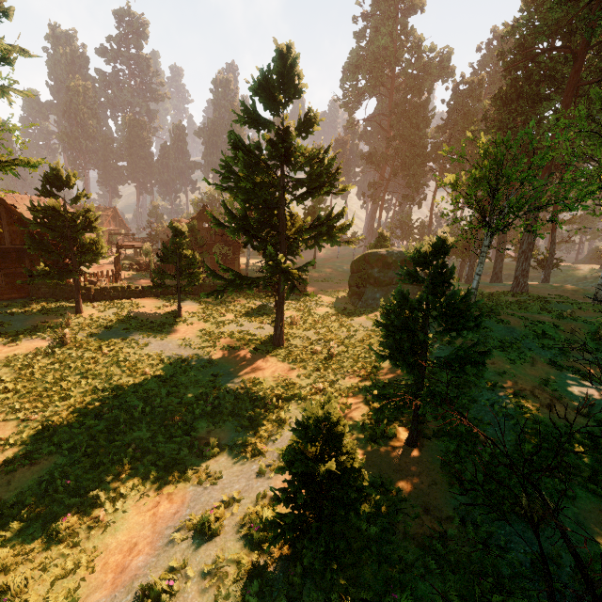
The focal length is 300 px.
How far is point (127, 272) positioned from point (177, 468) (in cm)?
3074

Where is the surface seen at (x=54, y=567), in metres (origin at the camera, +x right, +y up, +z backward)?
(-5.53, -5.98, -6.75)

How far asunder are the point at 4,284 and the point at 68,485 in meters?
19.4

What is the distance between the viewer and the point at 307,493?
201 inches

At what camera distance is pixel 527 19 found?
2355 centimetres

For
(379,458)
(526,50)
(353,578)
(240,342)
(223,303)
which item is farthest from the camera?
(526,50)

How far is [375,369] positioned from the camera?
1406 cm

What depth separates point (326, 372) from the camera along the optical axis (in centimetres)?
1461

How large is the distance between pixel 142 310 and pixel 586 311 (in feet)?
105

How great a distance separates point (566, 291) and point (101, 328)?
40.0 meters

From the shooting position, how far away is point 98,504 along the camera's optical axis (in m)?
8.25

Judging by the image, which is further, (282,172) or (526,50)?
(526,50)

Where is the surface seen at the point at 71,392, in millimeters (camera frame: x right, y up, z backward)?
(-9455, -3771, -12375)

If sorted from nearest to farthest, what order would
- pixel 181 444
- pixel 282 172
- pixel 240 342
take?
pixel 181 444
pixel 282 172
pixel 240 342

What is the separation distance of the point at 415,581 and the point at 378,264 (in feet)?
69.1

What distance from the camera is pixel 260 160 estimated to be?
548 inches

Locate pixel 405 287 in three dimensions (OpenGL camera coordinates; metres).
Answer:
(8.13, 1.06, -23.34)

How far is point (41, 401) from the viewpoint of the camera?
465 inches

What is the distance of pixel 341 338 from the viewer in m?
18.1

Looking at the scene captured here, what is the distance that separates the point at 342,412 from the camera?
36.8 ft

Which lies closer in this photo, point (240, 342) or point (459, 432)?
point (459, 432)

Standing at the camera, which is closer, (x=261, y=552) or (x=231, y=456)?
(x=261, y=552)

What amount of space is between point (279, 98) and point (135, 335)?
14.7 metres
